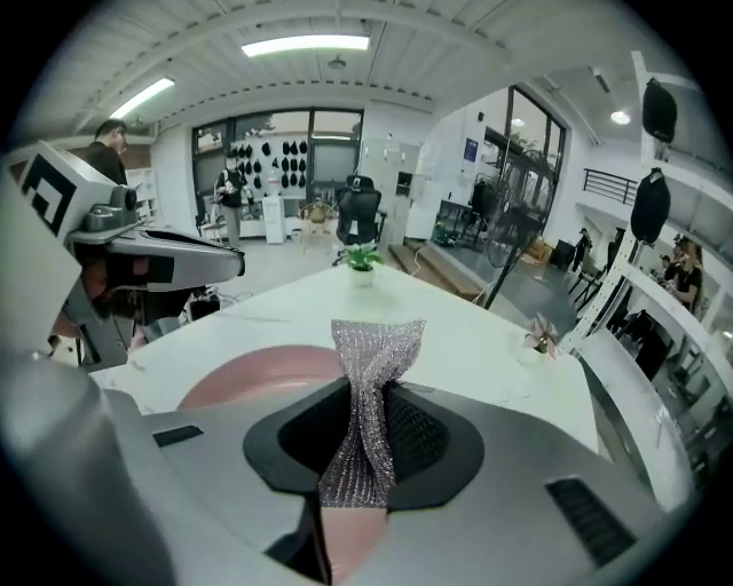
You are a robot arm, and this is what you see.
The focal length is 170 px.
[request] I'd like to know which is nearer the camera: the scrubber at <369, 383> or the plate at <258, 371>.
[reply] the scrubber
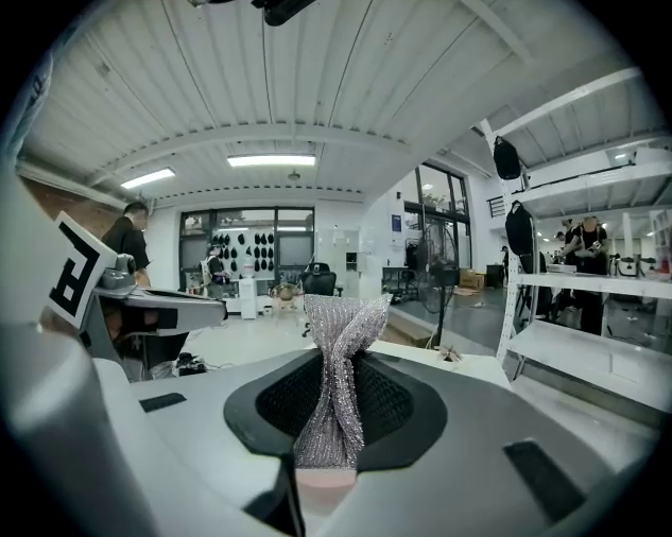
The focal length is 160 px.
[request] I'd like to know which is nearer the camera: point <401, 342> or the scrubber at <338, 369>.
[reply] the scrubber at <338, 369>
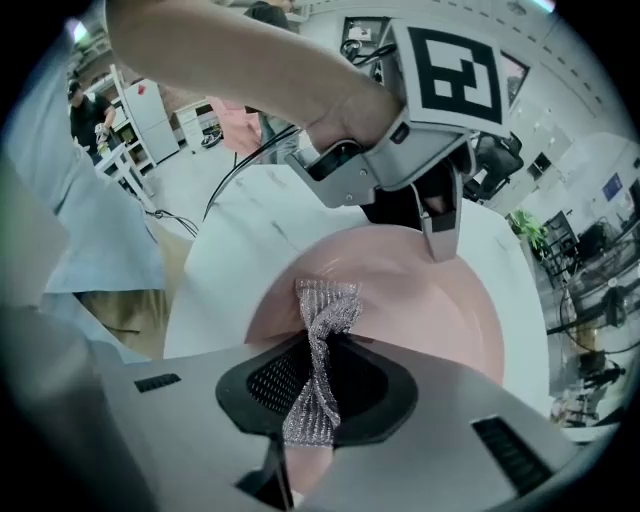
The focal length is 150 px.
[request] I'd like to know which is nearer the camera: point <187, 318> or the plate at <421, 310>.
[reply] point <187, 318>
